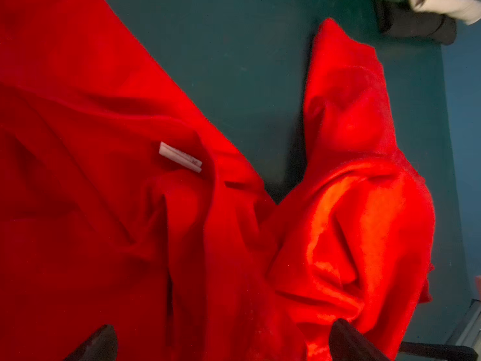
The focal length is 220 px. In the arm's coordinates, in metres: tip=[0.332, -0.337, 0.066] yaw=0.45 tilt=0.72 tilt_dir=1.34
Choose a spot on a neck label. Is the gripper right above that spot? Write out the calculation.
Neck label: at (180, 157)
Going straight down, the gripper lands at: (180, 285)
Gap right in the picture: about -0.004 m
Gap up in the picture: about 0.074 m
Picture right, in the arm's axes = (cos(yaw), sin(yaw)) = (cos(0.45), sin(0.45)) = (0.900, 0.435)
Picture up, in the arm's axes = (-sin(yaw), cos(yaw)) = (-0.435, 0.900)
Move = gap right * picture right + gap up * picture up = -0.004 * (0.900, 0.435) + 0.074 * (-0.435, 0.900) = (-0.036, 0.065) m
Target = tip + move = (0.332, -0.337) + (-0.036, 0.065) = (0.296, -0.272) m
Distance to move = sqrt((-0.036)^2 + 0.065^2) = 0.074 m
Lined up (within 0.02 m)? 0.074 >= 0.02, so no
